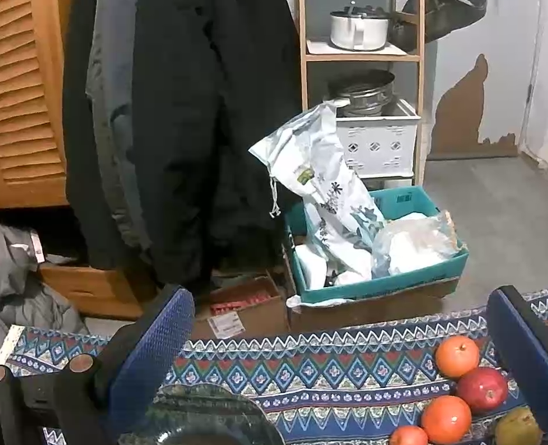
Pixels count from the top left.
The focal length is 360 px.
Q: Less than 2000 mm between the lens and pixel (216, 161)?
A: Yes.
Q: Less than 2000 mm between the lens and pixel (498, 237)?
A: Yes.
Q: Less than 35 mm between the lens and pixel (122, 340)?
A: No.
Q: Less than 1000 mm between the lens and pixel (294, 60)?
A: Yes.
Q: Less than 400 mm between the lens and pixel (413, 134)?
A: No.
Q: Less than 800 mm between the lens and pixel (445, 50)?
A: No.
